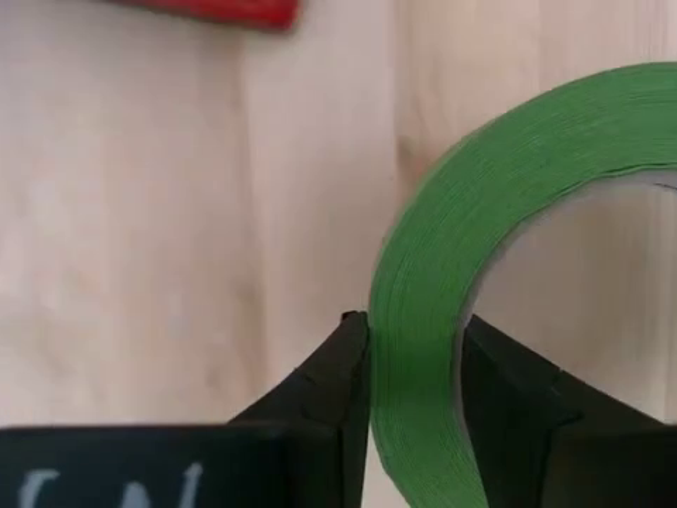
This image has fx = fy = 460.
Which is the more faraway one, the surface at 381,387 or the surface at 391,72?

the surface at 391,72

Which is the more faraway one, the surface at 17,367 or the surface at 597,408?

the surface at 17,367

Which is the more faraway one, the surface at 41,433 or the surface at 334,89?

the surface at 334,89

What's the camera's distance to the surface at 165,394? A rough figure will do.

16 centimetres

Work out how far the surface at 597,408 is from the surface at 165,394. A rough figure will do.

14 centimetres

